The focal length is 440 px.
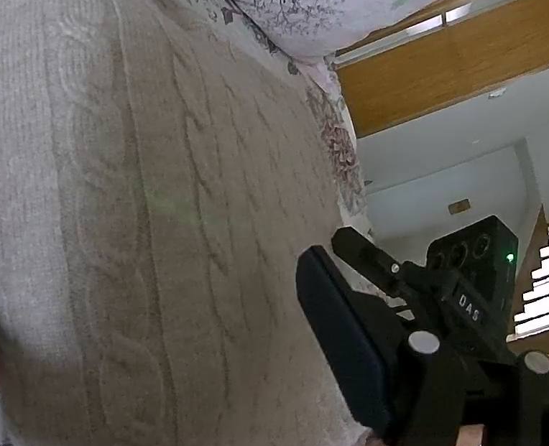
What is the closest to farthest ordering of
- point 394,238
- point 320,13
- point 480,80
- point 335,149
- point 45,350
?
point 45,350 < point 320,13 < point 335,149 < point 480,80 < point 394,238

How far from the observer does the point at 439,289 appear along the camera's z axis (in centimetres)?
23.4

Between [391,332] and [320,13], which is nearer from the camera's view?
[391,332]

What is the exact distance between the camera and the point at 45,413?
3.22 inches

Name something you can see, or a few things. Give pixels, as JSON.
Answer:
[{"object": "beige cable-knit garment", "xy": [128, 191]}]

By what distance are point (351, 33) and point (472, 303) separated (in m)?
0.262

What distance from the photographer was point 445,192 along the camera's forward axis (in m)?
4.522

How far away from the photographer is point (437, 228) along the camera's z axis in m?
4.693

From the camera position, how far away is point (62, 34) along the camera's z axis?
0.090 m

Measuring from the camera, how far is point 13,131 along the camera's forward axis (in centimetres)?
8.6

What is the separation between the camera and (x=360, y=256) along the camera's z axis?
0.252m

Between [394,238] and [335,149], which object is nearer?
[335,149]

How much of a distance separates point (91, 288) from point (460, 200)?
15.957ft

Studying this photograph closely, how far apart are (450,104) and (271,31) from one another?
1.423 meters

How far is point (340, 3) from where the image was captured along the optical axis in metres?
0.324

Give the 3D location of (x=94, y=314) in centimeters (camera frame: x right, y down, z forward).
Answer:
(-3.7, 2.0, 8.7)

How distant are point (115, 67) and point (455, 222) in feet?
16.165

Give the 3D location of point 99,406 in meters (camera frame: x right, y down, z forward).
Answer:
(-0.035, 0.041, 0.085)
